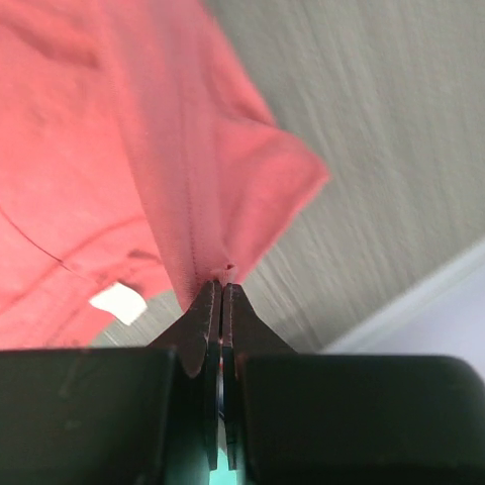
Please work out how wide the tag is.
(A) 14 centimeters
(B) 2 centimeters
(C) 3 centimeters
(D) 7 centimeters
C
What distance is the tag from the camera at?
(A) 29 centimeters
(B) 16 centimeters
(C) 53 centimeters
A
